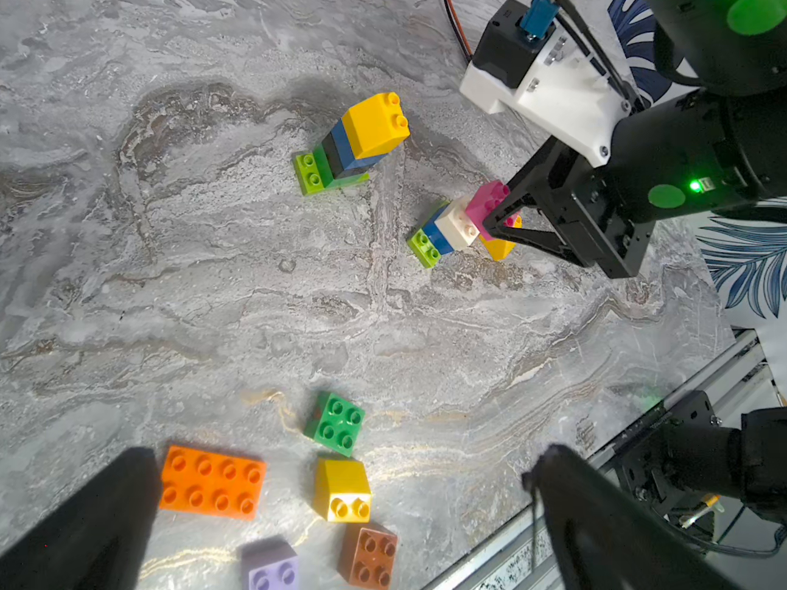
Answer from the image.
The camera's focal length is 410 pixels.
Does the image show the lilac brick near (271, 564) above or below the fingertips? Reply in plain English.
In the image, the lilac brick near (271, 564) is below the fingertips.
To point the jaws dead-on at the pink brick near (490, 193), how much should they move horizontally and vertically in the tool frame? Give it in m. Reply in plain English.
The in-plane displacement from the gripper axis to the pink brick near (490, 193) amounts to 0.114 m right and 0.031 m down.
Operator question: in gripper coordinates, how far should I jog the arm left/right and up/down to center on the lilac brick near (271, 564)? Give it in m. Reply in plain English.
In gripper coordinates, pointing the fingers straight at the lilac brick near (271, 564) calls for a shift of 0.048 m left and 0.193 m down.
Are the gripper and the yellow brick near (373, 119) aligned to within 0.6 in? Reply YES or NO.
NO
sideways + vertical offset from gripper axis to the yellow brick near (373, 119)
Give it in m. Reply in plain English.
To line the gripper up with the yellow brick near (373, 119) in its own frame, it should move 0.016 m right and 0.030 m up.
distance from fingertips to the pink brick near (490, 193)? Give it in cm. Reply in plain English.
From the end effector fingertips to the pink brick near (490, 193) it is 27.6 cm.
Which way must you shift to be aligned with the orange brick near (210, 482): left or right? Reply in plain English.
The orange brick near (210, 482) is positioned to the gripper's left.
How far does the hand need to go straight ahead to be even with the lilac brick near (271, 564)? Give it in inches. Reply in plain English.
The forward offset of the lilac brick near (271, 564) from the gripper's fingertips along the gripper's pointing direction is 3.0 in.
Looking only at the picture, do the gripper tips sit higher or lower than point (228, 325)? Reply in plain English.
The gripper tips are lower in the picture.
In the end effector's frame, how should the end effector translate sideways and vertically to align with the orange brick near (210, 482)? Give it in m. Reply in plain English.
Aligning the claw with the orange brick near (210, 482) in the gripper frame takes 0.087 m left and 0.154 m down.
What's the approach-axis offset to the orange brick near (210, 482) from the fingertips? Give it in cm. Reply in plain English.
Only counting the approach direction, the orange brick near (210, 482) is forward of the fingertip plane by 10.1 cm.
